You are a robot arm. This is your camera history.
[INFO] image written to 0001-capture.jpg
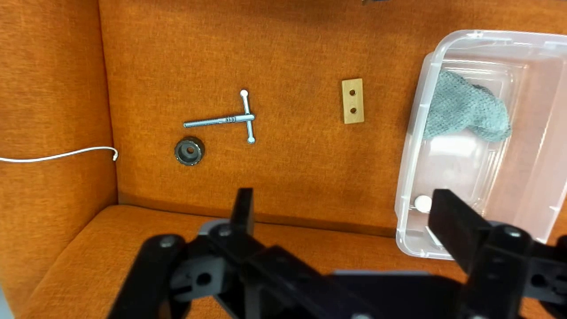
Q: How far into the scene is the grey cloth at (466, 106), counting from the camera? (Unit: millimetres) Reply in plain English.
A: 605 mm or so.
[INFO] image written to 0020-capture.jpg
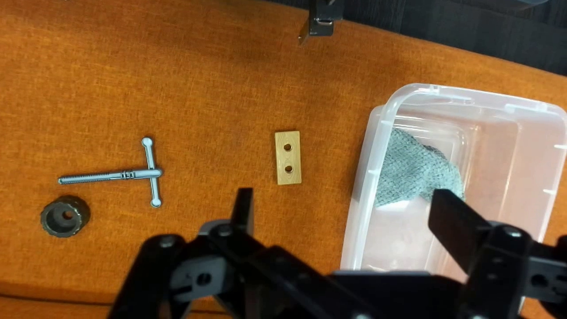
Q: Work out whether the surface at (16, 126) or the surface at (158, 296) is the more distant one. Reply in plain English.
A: The surface at (16, 126).
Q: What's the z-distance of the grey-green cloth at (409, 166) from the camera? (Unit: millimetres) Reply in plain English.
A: Roughly 514 mm.
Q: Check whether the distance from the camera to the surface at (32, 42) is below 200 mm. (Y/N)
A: N
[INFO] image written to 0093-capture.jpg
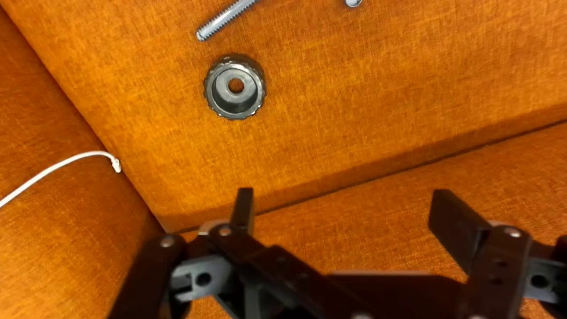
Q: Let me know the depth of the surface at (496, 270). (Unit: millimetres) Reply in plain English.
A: 89 mm or so.
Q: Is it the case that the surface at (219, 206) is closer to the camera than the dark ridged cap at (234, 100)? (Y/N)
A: N
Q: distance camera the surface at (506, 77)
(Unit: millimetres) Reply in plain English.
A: Looks like 341 mm.
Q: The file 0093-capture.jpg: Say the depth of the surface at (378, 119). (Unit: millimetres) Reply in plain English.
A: About 359 mm from the camera.
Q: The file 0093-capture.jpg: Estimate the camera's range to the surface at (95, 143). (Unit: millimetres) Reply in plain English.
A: About 380 mm.
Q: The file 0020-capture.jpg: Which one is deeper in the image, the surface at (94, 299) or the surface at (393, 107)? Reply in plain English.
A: the surface at (94, 299)
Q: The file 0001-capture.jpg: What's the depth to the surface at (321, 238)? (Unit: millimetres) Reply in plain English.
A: The camera is 730 mm from the surface at (321, 238).
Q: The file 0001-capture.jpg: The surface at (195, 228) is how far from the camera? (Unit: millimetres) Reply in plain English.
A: It's roughly 710 mm from the lens.
